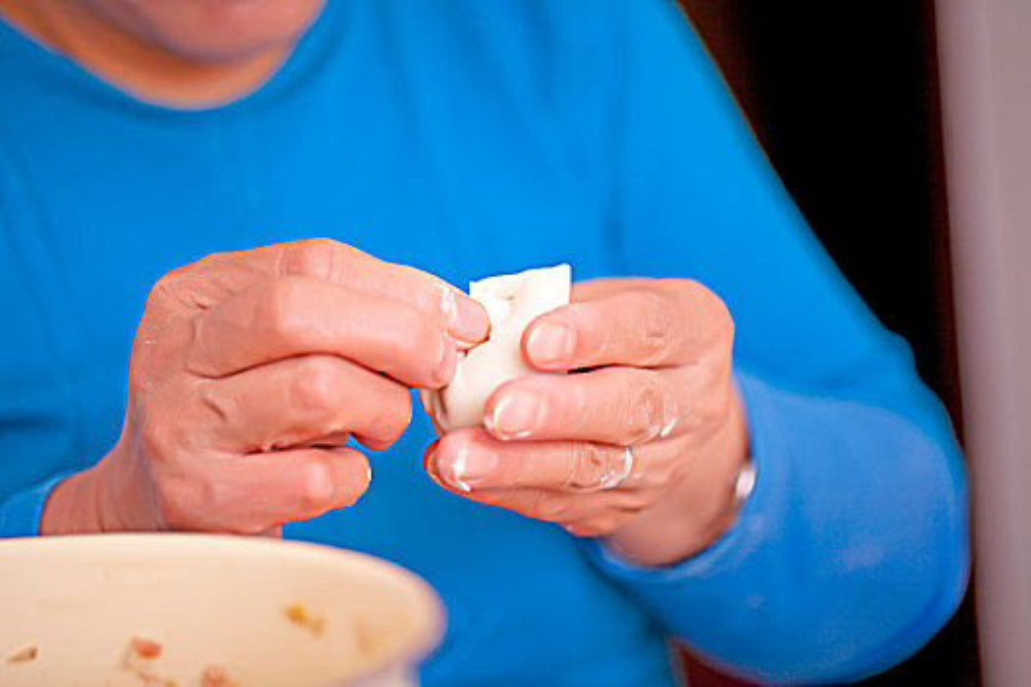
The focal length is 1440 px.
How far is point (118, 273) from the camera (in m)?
0.60
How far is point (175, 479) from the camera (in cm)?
44.7
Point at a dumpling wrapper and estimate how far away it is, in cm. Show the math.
Pixel: (501, 342)
Edges: (438, 430), (546, 267)
Apparent size = sqrt((546 - 438)**2 + (430 - 267)**2) = 196 px
True size ~ 6.3 cm
Distance from the camera = focal length * true size / apparent size = 1440 * 6.3 / 196 = 46.3 cm
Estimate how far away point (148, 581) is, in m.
0.36
